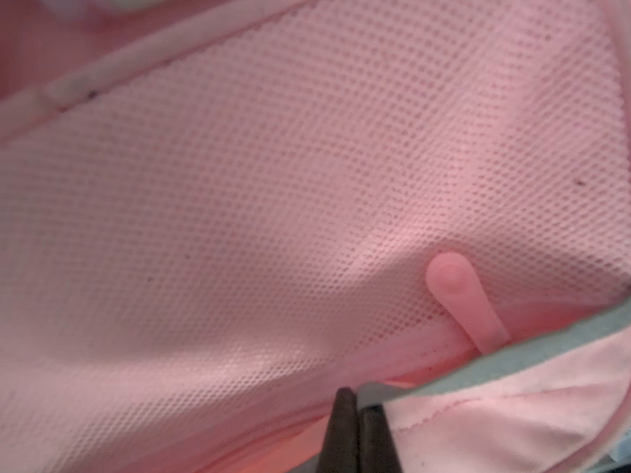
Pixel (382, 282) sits 0.093 m from the camera.
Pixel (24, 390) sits 0.096 m from the camera.
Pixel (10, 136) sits 0.066 m from the camera.
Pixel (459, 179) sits 0.072 m from the camera.
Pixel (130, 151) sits 0.069 m from the camera.
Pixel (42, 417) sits 0.100 m from the camera.
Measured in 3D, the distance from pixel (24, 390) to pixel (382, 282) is 0.105 m.
